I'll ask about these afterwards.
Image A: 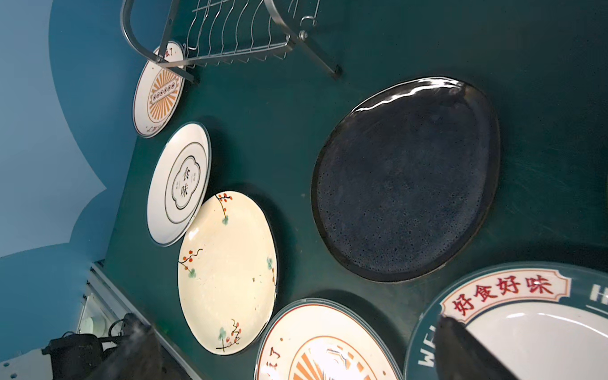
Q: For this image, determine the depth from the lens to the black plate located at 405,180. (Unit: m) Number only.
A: 0.297
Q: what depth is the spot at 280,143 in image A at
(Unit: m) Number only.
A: 0.412
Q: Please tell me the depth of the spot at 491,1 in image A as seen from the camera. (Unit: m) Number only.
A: 0.284
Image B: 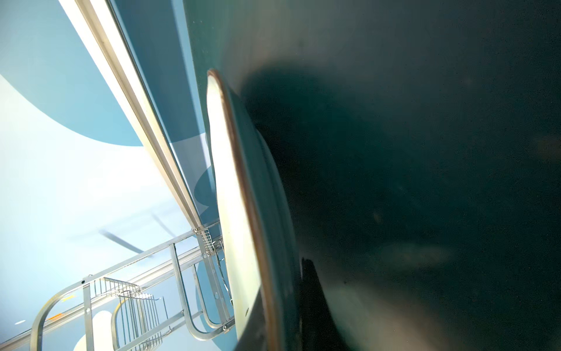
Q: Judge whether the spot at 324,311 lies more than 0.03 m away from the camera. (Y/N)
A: Y.
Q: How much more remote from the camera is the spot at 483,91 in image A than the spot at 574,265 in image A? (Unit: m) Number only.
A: 0.065
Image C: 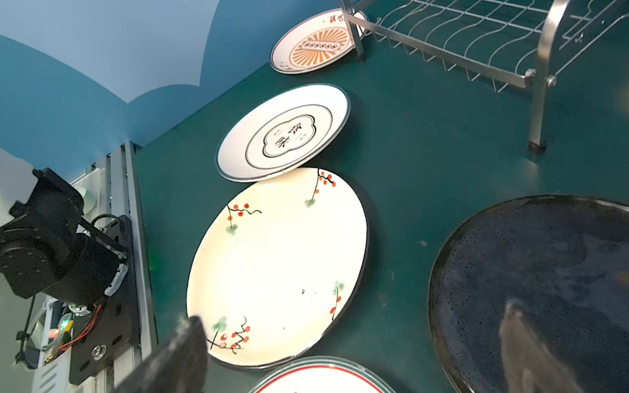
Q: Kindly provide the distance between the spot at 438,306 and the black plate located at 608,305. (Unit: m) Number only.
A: 0.113
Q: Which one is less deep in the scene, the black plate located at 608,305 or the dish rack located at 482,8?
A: black plate
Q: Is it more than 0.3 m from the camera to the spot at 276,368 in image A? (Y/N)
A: Y.
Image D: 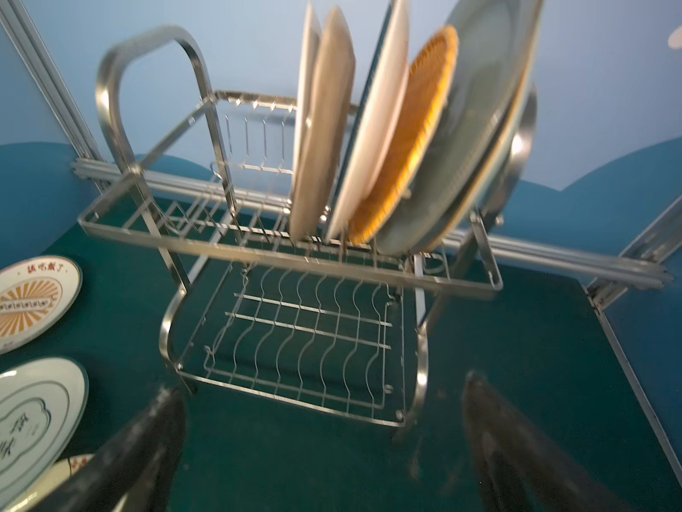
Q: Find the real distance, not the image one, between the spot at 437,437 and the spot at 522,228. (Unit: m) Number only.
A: 0.388
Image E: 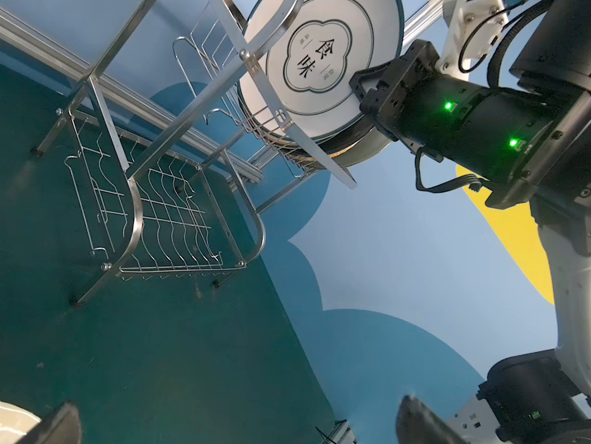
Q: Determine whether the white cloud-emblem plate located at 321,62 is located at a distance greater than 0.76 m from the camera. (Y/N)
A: N.
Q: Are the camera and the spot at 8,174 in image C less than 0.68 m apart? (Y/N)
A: Y.
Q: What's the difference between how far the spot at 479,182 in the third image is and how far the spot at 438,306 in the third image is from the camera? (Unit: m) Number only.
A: 0.055
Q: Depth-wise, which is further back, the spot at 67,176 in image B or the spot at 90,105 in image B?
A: spot at 67,176 in image B
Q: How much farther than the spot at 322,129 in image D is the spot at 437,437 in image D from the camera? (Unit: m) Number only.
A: 0.268
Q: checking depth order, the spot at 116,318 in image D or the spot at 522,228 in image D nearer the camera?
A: spot at 116,318 in image D
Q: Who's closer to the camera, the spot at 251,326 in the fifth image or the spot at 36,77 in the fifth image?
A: spot at 36,77 in the fifth image
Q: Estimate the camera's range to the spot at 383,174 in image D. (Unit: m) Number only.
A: 0.197
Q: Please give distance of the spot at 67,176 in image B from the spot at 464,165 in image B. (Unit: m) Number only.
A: 0.516
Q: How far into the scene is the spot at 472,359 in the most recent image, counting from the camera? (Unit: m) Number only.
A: 0.746
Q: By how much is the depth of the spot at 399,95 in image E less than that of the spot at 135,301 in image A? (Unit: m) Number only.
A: 0.276
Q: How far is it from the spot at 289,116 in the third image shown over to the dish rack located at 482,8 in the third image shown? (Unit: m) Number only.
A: 0.356
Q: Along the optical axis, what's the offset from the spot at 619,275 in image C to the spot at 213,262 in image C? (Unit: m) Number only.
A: 0.163
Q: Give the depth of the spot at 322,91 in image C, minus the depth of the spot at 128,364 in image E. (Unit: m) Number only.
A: 0.120
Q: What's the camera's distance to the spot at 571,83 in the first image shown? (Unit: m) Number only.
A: 0.244
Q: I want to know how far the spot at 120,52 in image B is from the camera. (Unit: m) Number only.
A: 0.201
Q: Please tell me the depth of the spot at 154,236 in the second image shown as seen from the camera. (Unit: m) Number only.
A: 0.654
